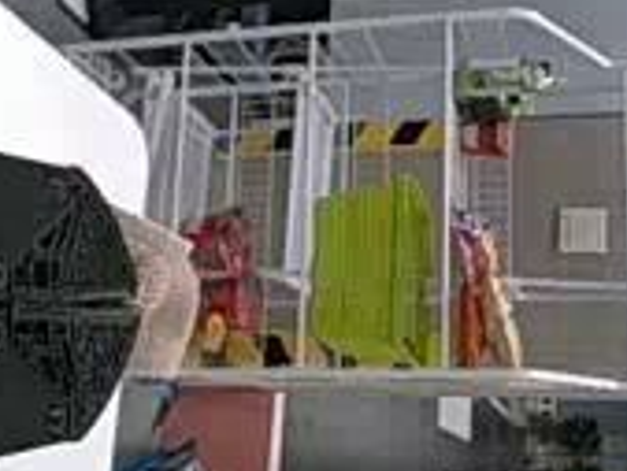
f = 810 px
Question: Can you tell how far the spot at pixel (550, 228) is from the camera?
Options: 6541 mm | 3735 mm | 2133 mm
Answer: 2133 mm

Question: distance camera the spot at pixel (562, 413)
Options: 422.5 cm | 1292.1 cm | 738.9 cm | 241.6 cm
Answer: 1292.1 cm

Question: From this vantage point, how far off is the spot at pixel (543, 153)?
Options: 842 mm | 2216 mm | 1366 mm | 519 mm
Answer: 2216 mm

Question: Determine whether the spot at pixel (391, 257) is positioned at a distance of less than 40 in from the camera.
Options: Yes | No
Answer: No

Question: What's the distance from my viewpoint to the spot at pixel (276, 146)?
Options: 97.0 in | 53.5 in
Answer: 97.0 in

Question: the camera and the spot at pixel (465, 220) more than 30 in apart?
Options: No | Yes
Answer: Yes

